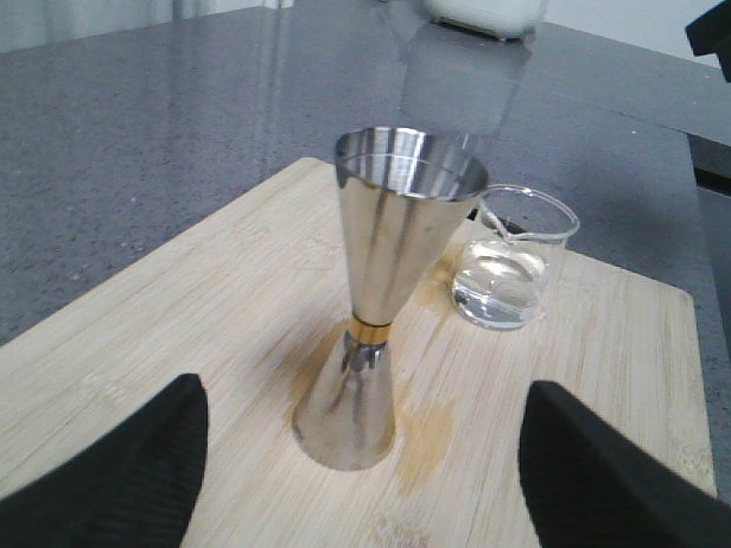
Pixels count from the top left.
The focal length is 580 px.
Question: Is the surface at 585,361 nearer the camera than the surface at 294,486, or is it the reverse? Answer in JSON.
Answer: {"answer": "surface at 294,486"}

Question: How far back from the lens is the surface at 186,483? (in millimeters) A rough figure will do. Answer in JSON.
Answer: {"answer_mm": 103}

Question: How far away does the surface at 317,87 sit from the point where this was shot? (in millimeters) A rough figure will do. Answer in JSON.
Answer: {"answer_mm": 619}

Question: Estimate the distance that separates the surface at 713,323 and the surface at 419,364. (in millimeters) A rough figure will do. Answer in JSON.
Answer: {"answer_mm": 228}

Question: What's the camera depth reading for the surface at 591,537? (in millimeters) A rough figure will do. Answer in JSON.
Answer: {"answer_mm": 88}

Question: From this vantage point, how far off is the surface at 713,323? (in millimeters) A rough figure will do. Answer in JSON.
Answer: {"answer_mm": 379}

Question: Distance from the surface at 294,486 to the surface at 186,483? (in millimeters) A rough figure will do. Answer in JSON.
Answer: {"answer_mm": 110}

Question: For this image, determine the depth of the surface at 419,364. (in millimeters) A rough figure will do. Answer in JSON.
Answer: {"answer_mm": 267}

